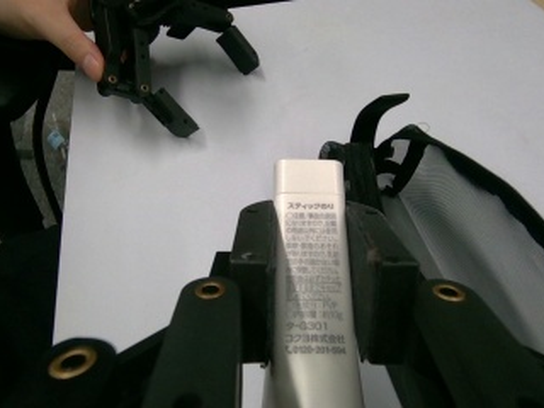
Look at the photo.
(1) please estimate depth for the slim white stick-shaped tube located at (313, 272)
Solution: Approx. 3.6 inches.
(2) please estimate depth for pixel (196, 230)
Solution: Approx. 9.8 inches.
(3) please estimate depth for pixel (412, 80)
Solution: Approx. 13.5 inches.
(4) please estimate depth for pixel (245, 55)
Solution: Approx. 13.0 inches.
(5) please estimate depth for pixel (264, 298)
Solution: Approx. 3.0 inches.
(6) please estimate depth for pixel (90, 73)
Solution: Approx. 9.9 inches.
